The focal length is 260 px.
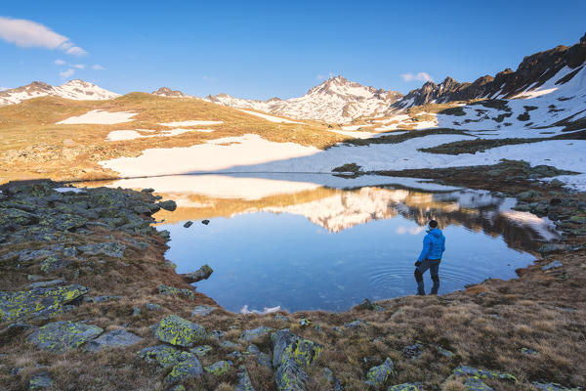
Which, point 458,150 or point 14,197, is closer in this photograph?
point 14,197

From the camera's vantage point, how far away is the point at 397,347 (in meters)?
7.36

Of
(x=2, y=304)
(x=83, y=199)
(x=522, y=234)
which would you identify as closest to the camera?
(x=2, y=304)

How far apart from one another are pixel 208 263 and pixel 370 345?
38.4 ft

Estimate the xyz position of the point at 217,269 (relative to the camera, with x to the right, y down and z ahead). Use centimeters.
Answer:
(-455, 443, 1555)

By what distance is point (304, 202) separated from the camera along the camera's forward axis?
33.1m

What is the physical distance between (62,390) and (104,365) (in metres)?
1.07

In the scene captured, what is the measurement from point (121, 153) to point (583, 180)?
90244 millimetres

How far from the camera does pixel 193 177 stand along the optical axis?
62.0 meters

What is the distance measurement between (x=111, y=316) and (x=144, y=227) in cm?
1439

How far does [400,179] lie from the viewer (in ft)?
183

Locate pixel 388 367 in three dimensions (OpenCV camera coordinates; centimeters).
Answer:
(231, 416, 628)

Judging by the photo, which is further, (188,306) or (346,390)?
(188,306)

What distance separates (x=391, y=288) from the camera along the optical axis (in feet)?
43.0

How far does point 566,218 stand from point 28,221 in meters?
40.4

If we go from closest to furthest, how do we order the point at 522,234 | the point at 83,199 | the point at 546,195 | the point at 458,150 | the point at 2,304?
1. the point at 2,304
2. the point at 522,234
3. the point at 83,199
4. the point at 546,195
5. the point at 458,150

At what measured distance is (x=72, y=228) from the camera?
55.3ft

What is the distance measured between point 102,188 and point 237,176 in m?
31.3

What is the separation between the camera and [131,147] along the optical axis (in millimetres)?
73250

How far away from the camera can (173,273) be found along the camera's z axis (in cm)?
1502

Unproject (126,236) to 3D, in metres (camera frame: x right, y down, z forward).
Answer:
(-11.92, 2.90, 18.52)

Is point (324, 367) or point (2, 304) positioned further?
point (2, 304)

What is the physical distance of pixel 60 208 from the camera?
65.4 feet
